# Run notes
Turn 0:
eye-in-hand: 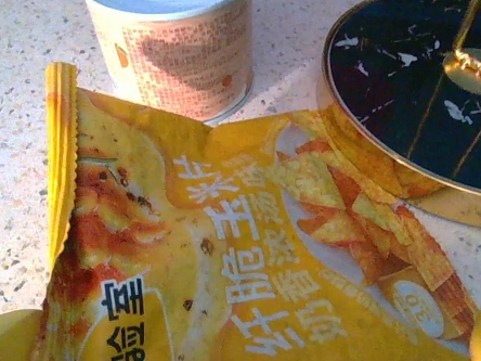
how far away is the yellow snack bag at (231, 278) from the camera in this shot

About 13 cm.

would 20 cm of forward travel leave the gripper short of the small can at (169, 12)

No.

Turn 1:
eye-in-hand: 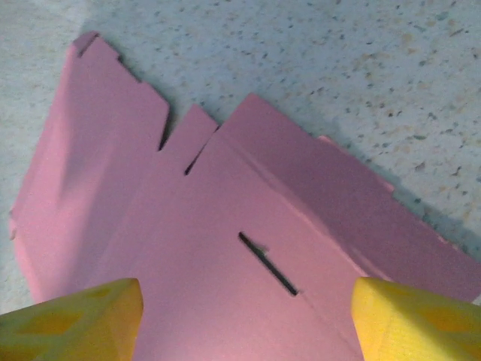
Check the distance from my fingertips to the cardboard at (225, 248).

About 7 cm.

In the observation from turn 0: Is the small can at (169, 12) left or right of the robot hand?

Left.

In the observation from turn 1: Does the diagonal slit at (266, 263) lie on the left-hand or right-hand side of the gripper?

Right.

